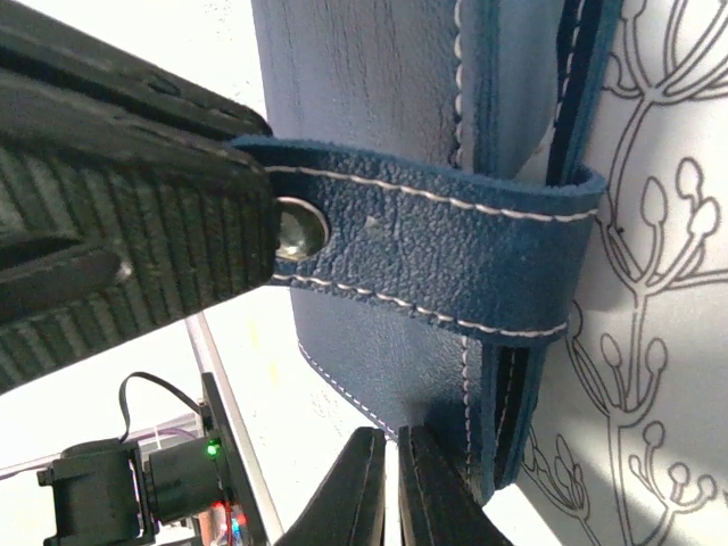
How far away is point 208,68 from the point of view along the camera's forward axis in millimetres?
277

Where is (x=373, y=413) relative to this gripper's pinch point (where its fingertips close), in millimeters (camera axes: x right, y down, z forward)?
(-5, -4, 13)

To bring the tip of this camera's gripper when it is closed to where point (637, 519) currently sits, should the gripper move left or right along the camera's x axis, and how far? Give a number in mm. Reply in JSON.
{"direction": "right", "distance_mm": 31}

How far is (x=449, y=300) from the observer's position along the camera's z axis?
6.0 centimetres

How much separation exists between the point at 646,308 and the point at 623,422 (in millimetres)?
17

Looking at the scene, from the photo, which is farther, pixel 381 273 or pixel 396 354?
pixel 396 354

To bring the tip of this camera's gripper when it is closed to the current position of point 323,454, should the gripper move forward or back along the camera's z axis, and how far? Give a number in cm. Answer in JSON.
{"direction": "forward", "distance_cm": 10.9}

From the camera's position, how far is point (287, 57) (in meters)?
0.101

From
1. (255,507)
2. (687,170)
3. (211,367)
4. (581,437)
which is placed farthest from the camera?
(211,367)

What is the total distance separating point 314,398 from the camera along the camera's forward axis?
0.201 meters

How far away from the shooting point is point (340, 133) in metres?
0.090

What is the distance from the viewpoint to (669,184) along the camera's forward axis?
0.178 ft

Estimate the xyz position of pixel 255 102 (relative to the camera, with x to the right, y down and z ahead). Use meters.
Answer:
(-0.045, -0.071, 0.206)

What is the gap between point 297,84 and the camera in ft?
0.328

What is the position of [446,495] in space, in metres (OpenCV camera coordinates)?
(0.011, 0.029, 0.063)

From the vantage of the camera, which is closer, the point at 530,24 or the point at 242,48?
the point at 530,24

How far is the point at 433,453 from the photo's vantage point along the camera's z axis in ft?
0.253

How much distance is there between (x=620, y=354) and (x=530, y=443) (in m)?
0.028

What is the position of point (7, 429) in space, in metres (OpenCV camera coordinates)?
(-0.473, 0.208, 0.667)

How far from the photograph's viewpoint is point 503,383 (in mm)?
75

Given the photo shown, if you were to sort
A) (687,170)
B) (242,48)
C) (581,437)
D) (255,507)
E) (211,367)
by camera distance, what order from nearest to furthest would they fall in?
(687,170) → (581,437) → (242,48) → (255,507) → (211,367)

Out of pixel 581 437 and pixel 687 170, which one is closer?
pixel 687 170

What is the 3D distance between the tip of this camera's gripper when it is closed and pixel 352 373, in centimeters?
2.3

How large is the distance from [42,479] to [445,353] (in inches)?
15.58

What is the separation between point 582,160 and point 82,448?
1.474 feet

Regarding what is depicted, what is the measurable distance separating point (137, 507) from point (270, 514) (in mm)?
114

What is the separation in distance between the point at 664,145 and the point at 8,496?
44.0cm
